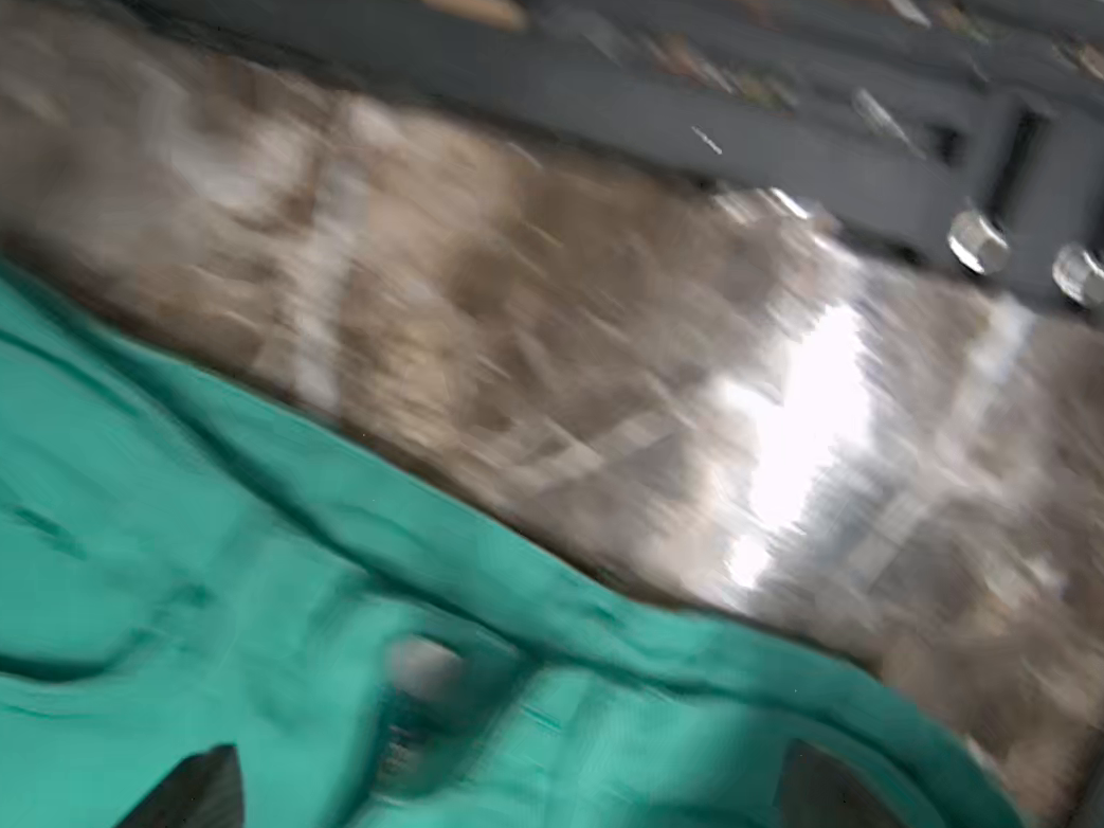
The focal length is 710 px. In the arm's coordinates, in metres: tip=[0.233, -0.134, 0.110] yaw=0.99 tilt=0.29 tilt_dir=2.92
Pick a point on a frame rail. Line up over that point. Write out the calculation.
Frame rail: pixel (704, 85)
Spot straight below the gripper: (542, 496)
Gap right in the image ~ 0.040 m
Gap up in the image ~ 0.102 m
Image right, in the arm's axes = (cos(yaw), sin(yaw)) = (cos(0.99), sin(0.99)) = (0.549, 0.836)
Image up, in the arm's axes = (-sin(yaw), cos(yaw)) = (-0.836, 0.549)
Move = gap right * image right + gap up * image up = 0.040 * (0.549, 0.836) + 0.102 * (-0.836, 0.549) = (-0.063, 0.089) m
Target = tip + move = (0.233, -0.134) + (-0.063, 0.089) = (0.170, -0.045) m
Length of the move = sqrt((-0.063)**2 + 0.089**2) = 0.109 m
Already lined up (within 0.02 m)? 0.109 >= 0.02, so no
